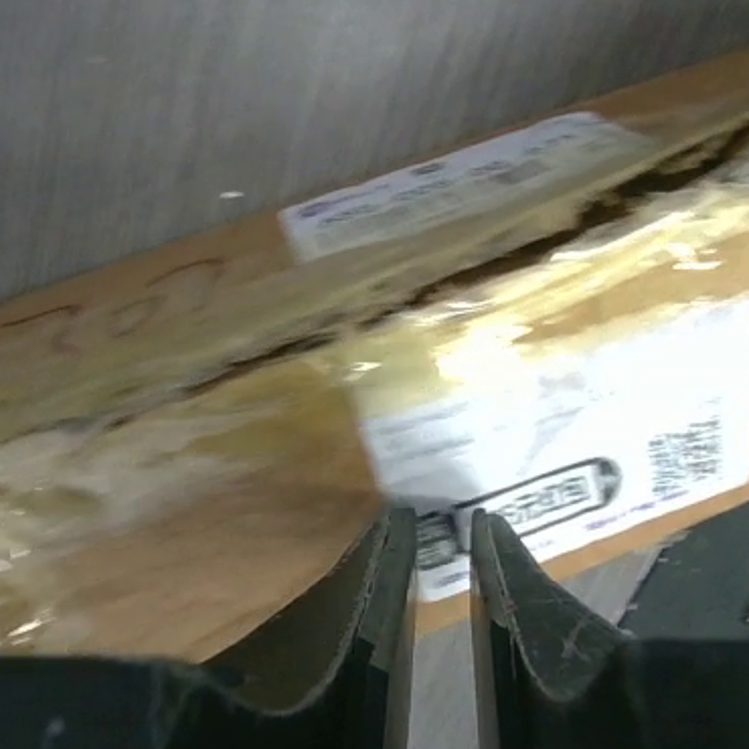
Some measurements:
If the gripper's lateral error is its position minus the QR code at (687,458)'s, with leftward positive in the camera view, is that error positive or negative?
Positive
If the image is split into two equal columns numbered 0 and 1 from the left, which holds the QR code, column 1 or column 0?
Column 1
